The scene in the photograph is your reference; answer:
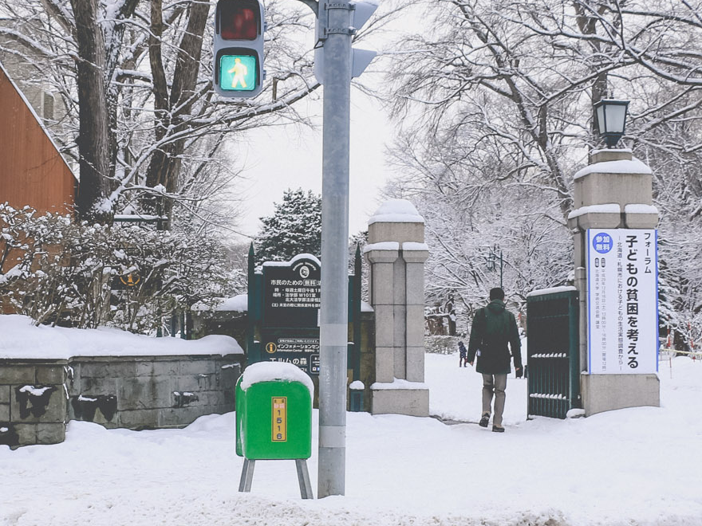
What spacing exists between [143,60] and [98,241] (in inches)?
840

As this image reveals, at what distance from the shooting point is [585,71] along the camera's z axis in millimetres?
27581

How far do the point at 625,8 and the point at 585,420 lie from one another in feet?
45.0

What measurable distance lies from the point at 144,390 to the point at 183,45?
15334 millimetres

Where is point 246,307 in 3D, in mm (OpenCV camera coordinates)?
(-1362, 574, 14392)

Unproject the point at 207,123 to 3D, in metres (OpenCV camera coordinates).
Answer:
(-3.08, -2.99, 23.44)

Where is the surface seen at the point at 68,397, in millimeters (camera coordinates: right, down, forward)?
(-2715, 1296, 10460)

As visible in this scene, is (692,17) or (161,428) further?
(692,17)

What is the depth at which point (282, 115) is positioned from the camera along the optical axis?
26450 millimetres

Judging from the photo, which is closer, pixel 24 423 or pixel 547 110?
pixel 24 423

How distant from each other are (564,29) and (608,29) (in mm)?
2141

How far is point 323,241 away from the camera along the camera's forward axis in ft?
25.9

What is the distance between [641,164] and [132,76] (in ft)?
48.6

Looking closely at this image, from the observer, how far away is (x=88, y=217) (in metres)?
16.3

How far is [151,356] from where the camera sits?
38.5 ft

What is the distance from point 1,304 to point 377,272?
199 inches

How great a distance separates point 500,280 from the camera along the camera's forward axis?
50.9 metres

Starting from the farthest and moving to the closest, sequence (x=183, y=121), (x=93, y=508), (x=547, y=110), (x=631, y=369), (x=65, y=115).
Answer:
(x=65, y=115), (x=547, y=110), (x=183, y=121), (x=631, y=369), (x=93, y=508)

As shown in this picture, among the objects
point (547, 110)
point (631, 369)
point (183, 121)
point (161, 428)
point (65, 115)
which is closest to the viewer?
point (161, 428)

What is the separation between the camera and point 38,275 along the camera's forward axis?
11.3m

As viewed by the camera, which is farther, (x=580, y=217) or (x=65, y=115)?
(x=65, y=115)

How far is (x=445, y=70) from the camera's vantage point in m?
30.3

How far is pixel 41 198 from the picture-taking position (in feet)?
71.4
